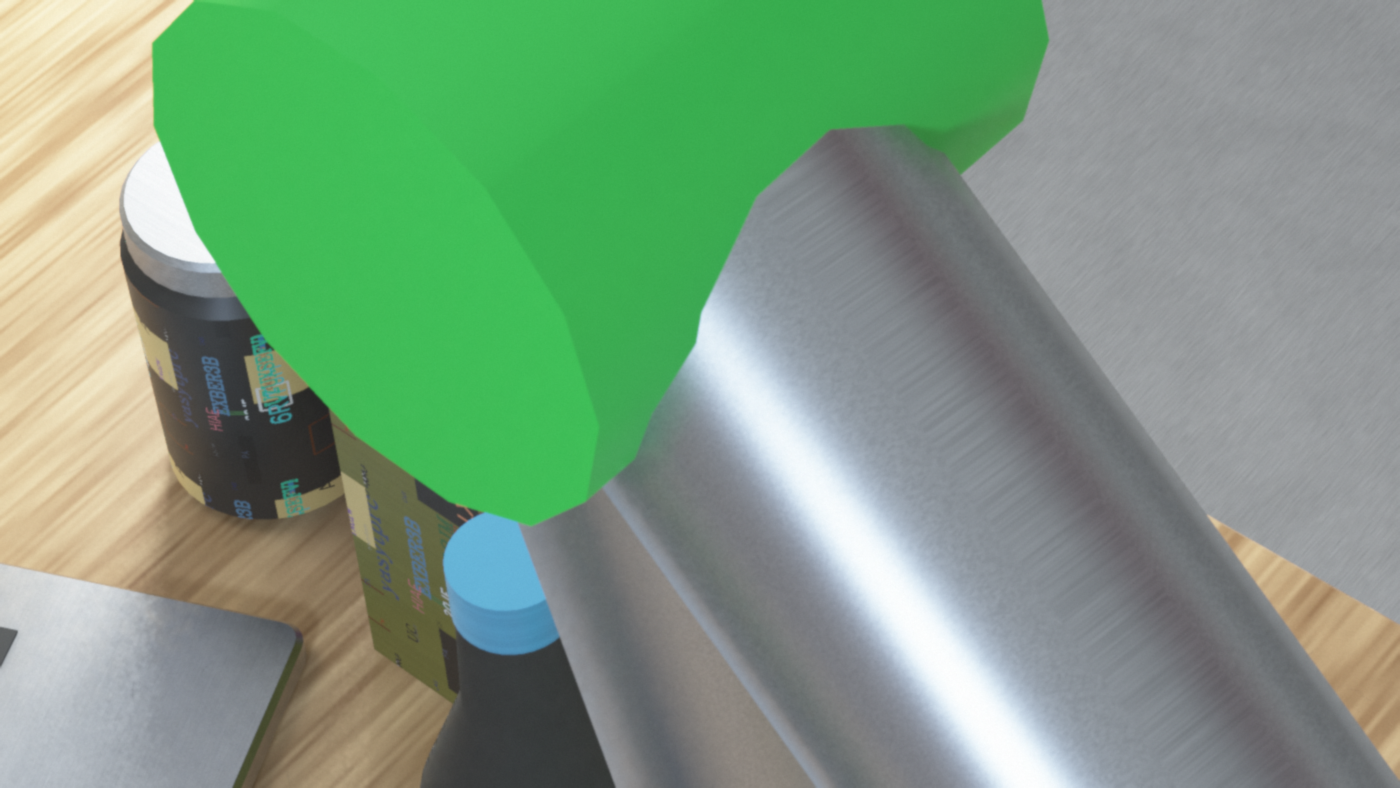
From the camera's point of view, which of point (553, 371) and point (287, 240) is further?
point (287, 240)

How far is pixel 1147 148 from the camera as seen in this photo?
230.3cm

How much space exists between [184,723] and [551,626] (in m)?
0.273

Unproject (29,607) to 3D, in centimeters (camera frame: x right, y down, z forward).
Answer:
(-20.6, 6.6, 110.3)

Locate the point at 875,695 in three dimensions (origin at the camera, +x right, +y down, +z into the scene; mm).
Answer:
(26, 46, 542)

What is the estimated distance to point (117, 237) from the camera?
1.219 metres

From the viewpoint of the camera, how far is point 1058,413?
0.547 metres

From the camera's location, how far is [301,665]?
1094 mm

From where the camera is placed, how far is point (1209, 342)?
219.4 centimetres

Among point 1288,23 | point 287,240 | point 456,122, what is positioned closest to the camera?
point 456,122

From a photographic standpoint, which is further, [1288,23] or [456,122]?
[1288,23]

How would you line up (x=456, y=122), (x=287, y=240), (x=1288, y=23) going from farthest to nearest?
(x=1288, y=23)
(x=287, y=240)
(x=456, y=122)

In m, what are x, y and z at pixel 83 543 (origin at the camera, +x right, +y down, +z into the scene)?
(-0.195, 0.047, 1.134)

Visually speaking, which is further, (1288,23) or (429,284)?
(1288,23)

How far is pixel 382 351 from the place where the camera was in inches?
22.35

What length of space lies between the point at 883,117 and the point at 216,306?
531 millimetres

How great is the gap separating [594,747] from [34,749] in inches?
10.37

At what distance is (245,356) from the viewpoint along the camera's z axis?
1.070 metres

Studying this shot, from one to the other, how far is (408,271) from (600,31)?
49 mm

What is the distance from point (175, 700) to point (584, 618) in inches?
19.13

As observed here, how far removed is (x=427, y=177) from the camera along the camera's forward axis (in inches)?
20.50

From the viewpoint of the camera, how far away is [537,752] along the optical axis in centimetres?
86.2

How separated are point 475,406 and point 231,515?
587mm
